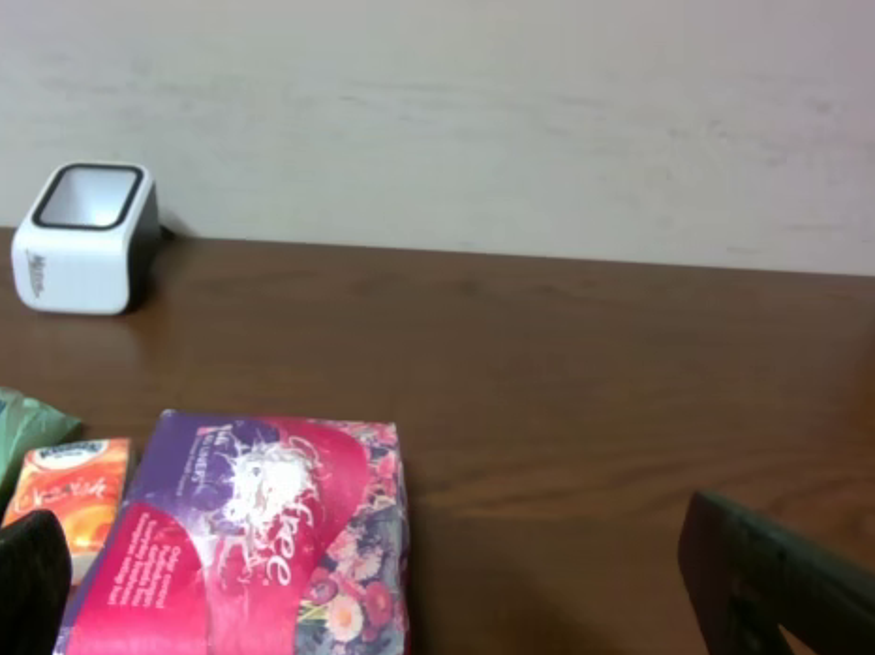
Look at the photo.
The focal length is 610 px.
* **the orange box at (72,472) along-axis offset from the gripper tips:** 16.3cm
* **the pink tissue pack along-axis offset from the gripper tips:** 8.8cm
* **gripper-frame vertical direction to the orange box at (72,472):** Down
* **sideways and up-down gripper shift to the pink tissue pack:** 4.1cm to the left and 9.5cm down
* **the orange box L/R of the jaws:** Left
